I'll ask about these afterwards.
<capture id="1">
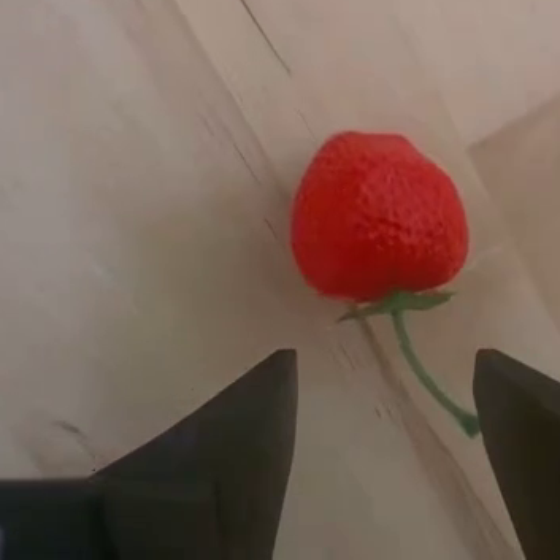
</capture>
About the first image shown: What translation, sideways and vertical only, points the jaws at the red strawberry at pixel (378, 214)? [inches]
left: 0.1 / up: 1.3
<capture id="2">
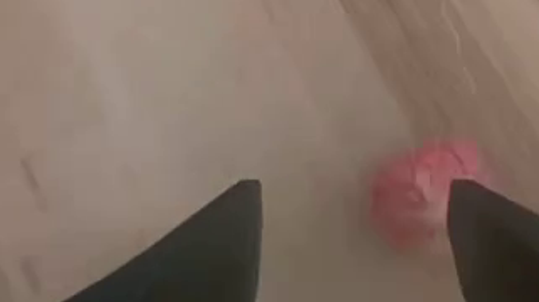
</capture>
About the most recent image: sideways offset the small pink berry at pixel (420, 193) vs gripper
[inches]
right: 0.6
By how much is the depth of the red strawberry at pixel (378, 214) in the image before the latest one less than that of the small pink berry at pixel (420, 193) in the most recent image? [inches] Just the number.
0.9
